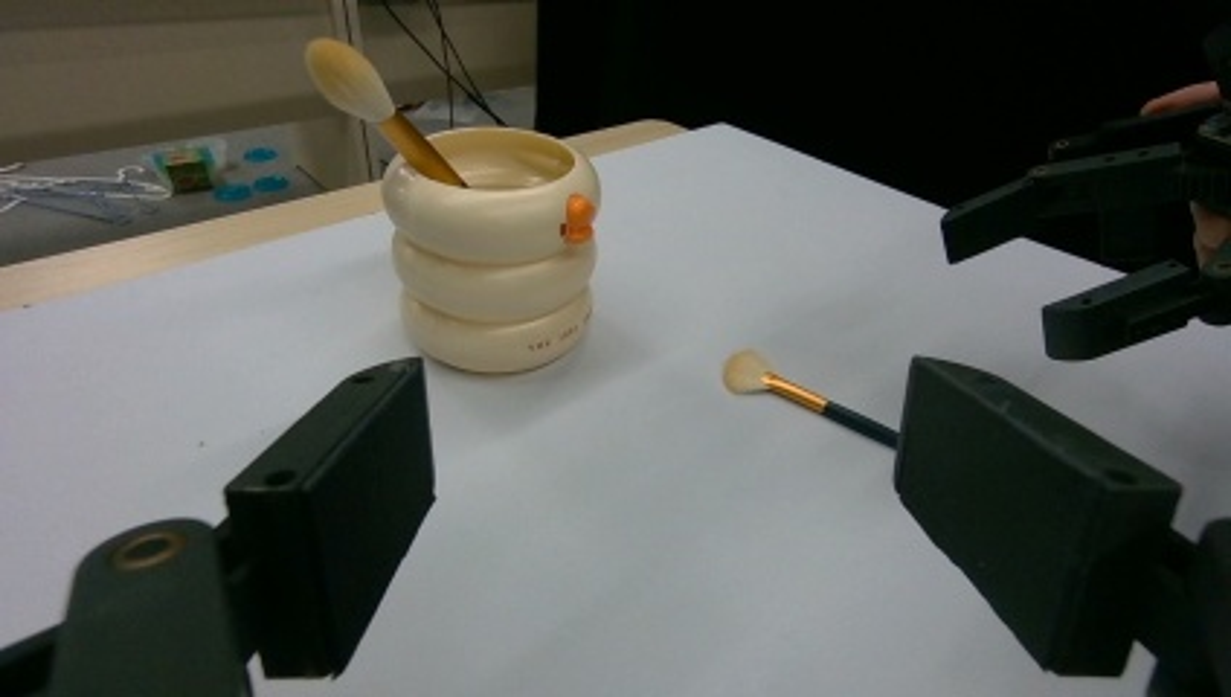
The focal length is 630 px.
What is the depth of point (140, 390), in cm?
29.5
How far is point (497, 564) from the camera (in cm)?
23.9
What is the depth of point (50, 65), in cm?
120.3
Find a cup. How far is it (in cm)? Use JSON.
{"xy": [495, 236], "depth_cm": 27.0}
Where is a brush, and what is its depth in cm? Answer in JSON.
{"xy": [346, 79], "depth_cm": 23.9}
